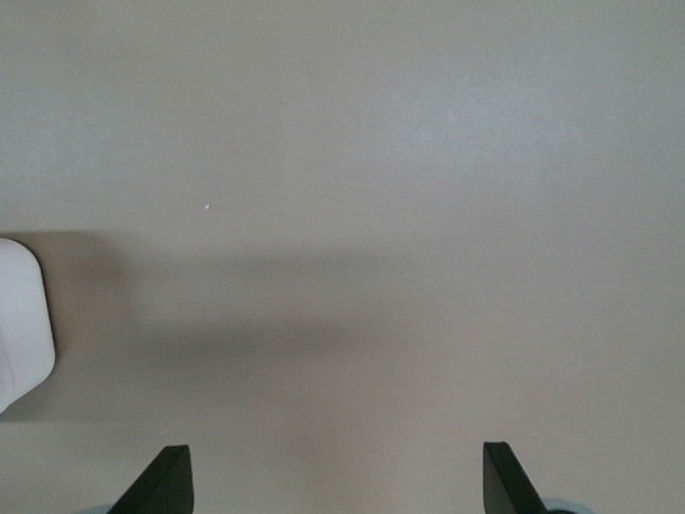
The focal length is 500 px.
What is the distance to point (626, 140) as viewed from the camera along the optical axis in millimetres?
549

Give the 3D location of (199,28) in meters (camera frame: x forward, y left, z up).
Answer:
(0.584, 0.164, 0.263)

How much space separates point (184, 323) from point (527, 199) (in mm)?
453

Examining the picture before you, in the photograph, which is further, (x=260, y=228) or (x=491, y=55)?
(x=260, y=228)

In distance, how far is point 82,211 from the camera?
2.081 feet

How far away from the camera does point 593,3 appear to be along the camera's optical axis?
532mm

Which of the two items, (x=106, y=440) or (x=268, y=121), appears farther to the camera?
(x=106, y=440)

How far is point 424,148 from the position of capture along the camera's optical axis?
57.6 centimetres

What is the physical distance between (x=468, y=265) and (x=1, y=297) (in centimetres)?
52.3

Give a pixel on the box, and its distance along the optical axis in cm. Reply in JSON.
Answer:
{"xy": [4, 324], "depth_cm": 54.8}

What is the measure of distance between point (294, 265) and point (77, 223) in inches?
11.00

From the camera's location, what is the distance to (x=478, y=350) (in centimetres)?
60.6

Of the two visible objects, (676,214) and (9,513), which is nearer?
(676,214)

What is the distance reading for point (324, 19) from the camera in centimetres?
56.7

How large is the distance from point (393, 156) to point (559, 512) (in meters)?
0.51

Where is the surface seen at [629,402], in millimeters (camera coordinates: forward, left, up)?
(594, -363, -184)

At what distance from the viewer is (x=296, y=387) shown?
25.19 inches

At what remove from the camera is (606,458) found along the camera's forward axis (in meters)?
0.61
